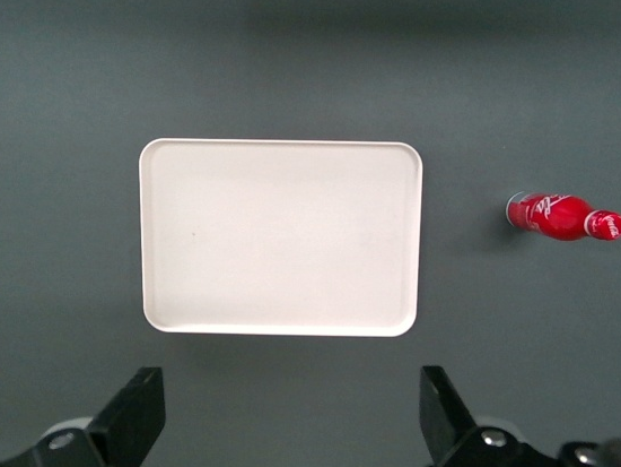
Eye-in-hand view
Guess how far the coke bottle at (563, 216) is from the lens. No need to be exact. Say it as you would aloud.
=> Four hundred fifty millimetres
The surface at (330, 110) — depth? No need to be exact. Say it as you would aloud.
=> Five hundred seventy-four millimetres
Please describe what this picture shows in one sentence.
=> A pale rectangular tray and a red bottle lying on its side rest on a dark grey surface, with two black robotic gripper parts visible at the bottom edge.
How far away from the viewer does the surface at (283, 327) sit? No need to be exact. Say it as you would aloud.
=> Six hundred fifteen millimetres
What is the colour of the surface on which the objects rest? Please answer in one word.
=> Grey
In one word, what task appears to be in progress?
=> Manipulation
